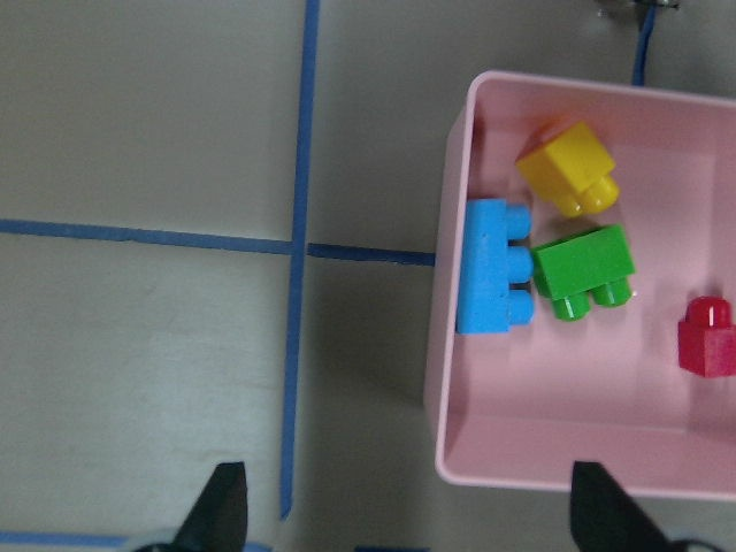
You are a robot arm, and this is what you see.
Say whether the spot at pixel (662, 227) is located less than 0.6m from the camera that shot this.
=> Yes.
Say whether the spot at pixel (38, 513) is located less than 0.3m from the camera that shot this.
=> No.
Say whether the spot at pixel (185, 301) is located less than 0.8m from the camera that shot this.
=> Yes.
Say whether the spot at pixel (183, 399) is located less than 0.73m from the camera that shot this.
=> Yes.
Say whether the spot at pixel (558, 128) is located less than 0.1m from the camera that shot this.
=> No.
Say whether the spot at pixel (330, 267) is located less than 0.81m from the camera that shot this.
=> Yes.
